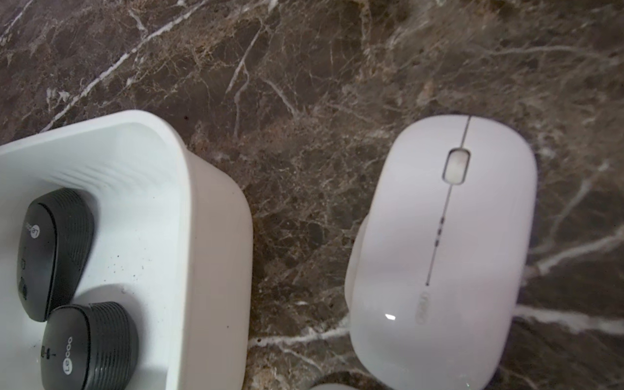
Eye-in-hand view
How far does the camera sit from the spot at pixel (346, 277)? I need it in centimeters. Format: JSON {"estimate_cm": 15.9}
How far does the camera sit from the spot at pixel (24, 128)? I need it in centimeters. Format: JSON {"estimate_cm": 34.2}
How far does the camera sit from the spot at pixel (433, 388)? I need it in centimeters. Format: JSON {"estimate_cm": 12.1}
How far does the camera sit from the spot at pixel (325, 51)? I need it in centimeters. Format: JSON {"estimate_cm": 20.0}
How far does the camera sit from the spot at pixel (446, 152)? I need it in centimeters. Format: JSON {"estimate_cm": 13.6}
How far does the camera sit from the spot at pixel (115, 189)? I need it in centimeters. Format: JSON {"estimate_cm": 24.6}
